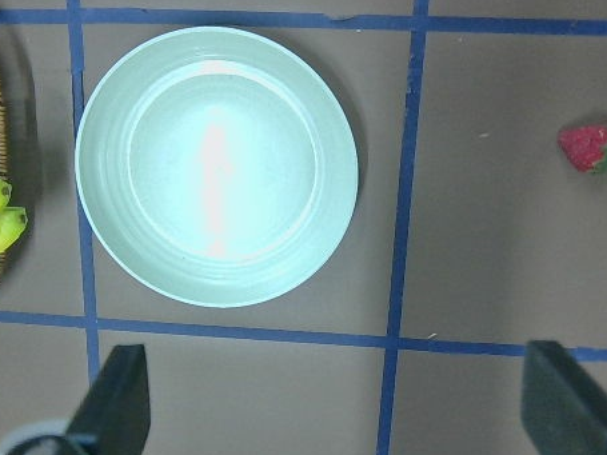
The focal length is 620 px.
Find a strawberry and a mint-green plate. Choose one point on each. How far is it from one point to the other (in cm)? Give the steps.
Strawberry: at (588, 146), depth: about 40.3 cm
Mint-green plate: at (218, 168), depth: about 44.8 cm
Gap across the image: about 24.5 cm
Depth gap = 44.8 - 40.3 = 4.5 cm
Distance = sqrt(gap across the image^2 + depth gap^2) = sqrt(24.5^2 + 4.5^2) = 24.9 cm
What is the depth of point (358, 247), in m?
0.461
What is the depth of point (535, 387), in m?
0.136
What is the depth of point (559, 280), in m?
0.455
